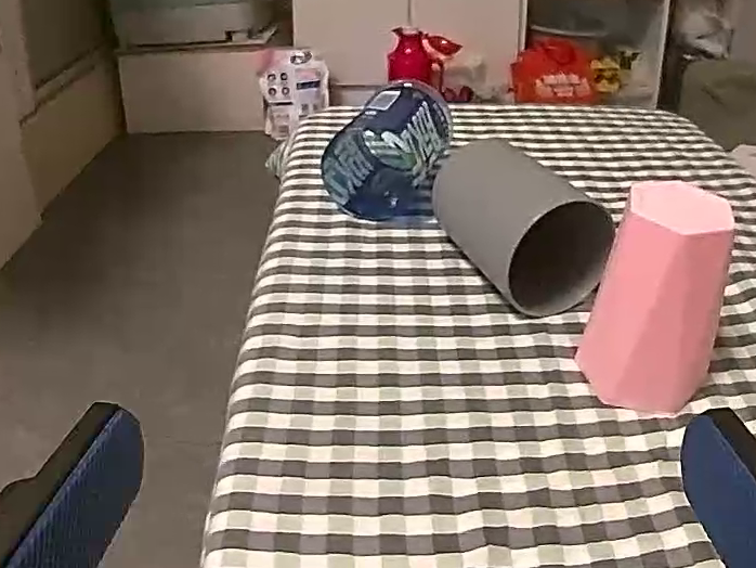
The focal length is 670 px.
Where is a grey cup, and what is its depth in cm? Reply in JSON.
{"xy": [551, 241], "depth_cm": 39.7}
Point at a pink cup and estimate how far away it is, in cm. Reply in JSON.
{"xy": [648, 339], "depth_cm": 28.1}
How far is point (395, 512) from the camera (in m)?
0.247
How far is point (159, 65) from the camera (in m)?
1.903
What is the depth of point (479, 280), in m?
0.394
